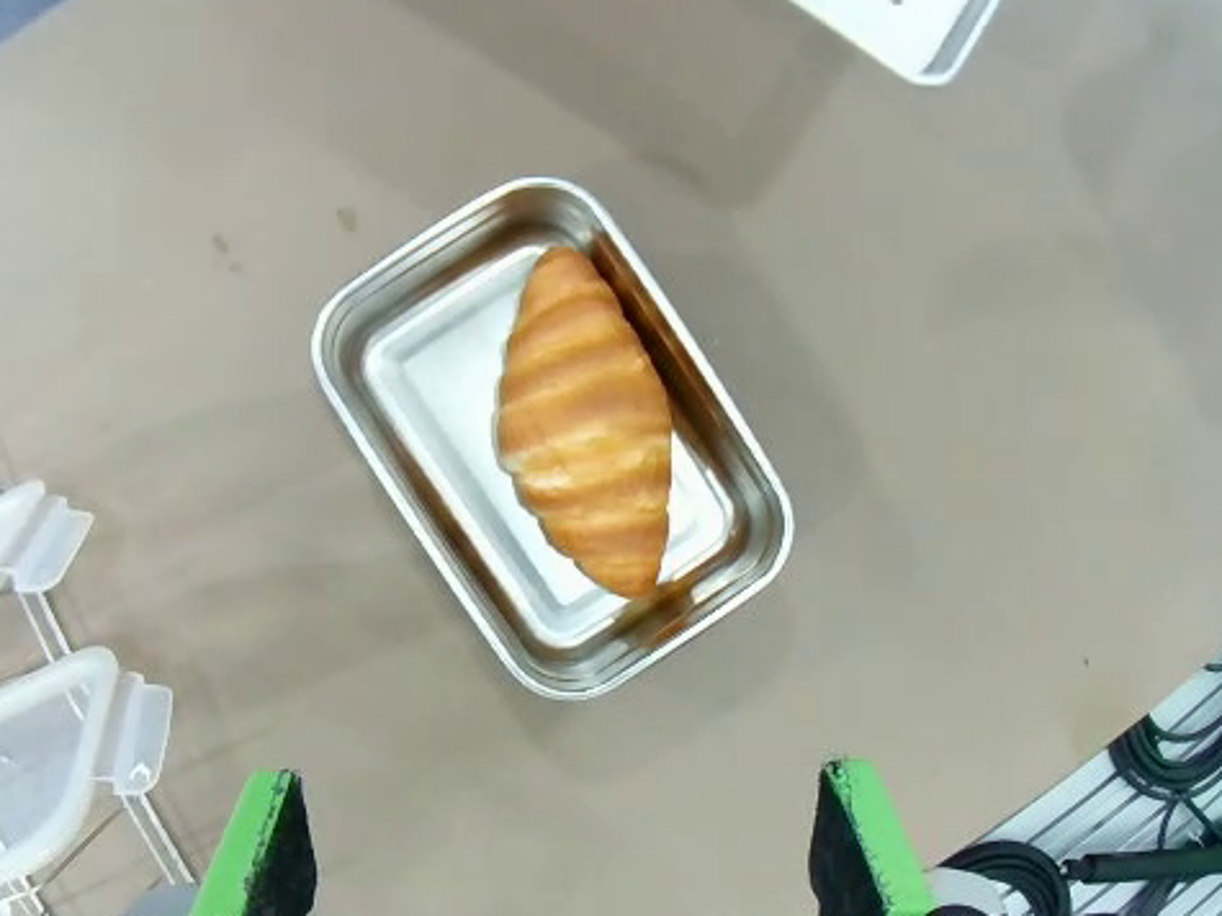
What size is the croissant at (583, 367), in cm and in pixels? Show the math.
Real size ≈ 13.0 cm
Opposite edges: (583, 256), (583, 572)
Size in pixels = 572 - 256 = 316 px
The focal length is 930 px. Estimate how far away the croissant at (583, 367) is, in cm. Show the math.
Distance from the camera = focal length × real size / size in pixels = 930 × 13.0 / 316 = 38.3 cm
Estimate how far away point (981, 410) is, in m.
0.409
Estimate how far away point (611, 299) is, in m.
0.369
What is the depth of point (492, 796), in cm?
41.0
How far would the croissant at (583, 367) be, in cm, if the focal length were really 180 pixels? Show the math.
Distance from the camera = focal length × real size / size in pixels = 180 × 13.0 / 316 = 7.4 cm
